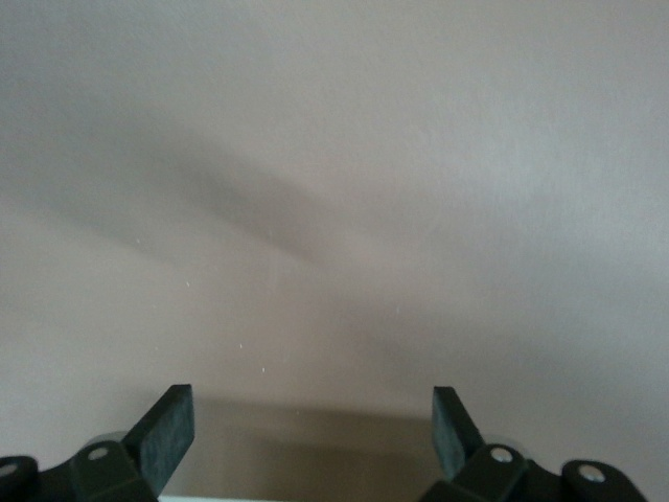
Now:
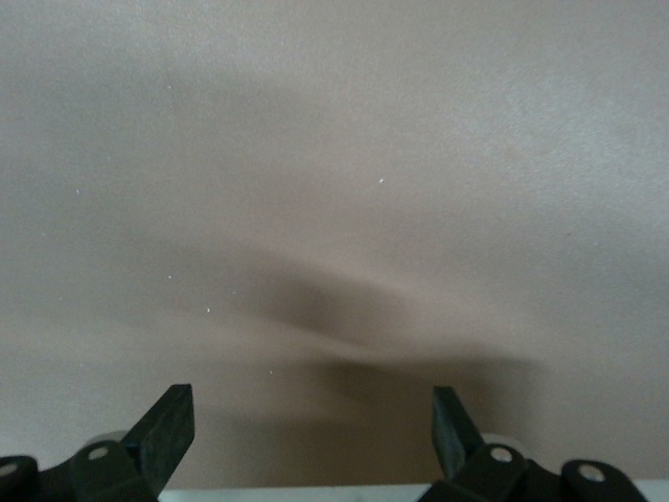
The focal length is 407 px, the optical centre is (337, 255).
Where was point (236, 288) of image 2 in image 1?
[287, 358]
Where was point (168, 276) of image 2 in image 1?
[241, 345]
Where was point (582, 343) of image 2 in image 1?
[501, 416]
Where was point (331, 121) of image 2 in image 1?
[373, 271]
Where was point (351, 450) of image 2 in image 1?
[341, 464]
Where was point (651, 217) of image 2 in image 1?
[553, 351]
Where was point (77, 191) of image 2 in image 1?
[189, 284]
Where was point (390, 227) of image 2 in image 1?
[396, 336]
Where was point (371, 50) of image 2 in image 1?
[407, 236]
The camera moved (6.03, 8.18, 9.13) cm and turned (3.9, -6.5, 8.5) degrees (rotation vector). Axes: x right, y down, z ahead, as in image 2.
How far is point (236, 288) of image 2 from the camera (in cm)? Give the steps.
Match in image 1: (287, 358)
Lens distortion: small
With the camera's turn undone = (287, 358) rotated by (-3.9, 6.5, -8.5) degrees = (351, 390)
Disparity in x = 351 - 236 = 115 px
Pixels from centre = 351 - 337 = 14 px
Depth = (focal length * move right - pixels from centre * move ahead) / disparity = (407 * 6.03 - 14 * 9.13) / 115 = (2454.21 - 127.82) / 115 = 2326.39 / 115 = 20.2 cm
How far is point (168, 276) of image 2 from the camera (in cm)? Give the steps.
Match in image 1: (241, 345)
Lens distortion: small
With the camera's turn undone = (241, 345) rotated by (-3.9, 6.5, -8.5) degrees = (303, 382)
Disparity in x = 303 - 168 = 135 px
Pixels from centre = 303 - 337 = -34 px
Depth = (focal length * move right - pixels from centre * move ahead) / disparity = (407 * 6.03 - (-34) * 9.13) / 135 = (2454.21 - (-310.42)) / 135 = 2764.63 / 135 = 20.5 cm
